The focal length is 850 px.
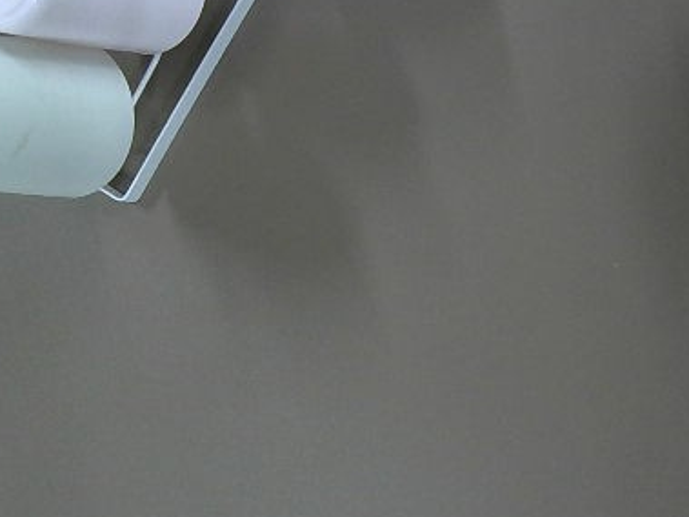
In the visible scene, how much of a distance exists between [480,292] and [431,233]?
41mm

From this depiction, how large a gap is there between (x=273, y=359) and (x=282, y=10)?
19.5 centimetres

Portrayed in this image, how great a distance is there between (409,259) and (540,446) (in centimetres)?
12.0

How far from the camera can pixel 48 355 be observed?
1.695 ft

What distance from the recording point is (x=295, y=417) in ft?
1.564

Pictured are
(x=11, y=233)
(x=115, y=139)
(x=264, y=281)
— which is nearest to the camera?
(x=115, y=139)

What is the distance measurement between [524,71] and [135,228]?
238mm

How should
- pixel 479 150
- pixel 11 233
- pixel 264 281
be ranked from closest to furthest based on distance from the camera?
pixel 479 150, pixel 264 281, pixel 11 233

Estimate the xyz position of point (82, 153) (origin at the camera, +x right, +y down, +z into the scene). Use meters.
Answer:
(-0.115, -0.046, 0.386)

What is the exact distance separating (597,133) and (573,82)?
30 millimetres

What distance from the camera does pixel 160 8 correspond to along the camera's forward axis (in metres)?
0.380

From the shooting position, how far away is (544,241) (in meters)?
0.438

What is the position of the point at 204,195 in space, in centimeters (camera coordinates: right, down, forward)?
(-7.9, -3.6, 49.0)

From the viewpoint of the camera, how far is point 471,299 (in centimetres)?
44.9

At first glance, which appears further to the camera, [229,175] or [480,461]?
[229,175]

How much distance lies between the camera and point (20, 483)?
52.2cm

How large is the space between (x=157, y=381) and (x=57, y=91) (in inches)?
7.59

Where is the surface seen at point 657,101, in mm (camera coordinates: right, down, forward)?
(161, -81, 420)

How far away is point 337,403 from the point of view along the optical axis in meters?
0.470

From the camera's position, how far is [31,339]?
0.519m

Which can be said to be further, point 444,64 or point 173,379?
point 173,379

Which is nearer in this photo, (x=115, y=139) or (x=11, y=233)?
(x=115, y=139)

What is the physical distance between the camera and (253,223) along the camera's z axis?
0.482 meters
